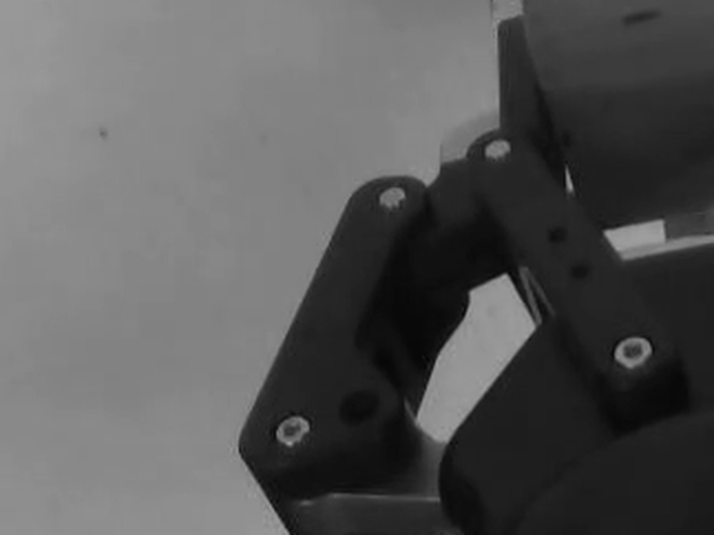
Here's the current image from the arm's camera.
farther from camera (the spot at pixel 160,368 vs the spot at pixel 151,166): the spot at pixel 160,368
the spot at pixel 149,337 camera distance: 43.7 cm
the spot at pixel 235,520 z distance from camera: 50.6 cm
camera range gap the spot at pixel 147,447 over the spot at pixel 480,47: 12.6 cm
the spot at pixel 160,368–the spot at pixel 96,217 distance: 6.7 cm
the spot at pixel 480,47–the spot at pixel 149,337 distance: 15.3 cm
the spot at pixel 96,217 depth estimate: 40.2 cm
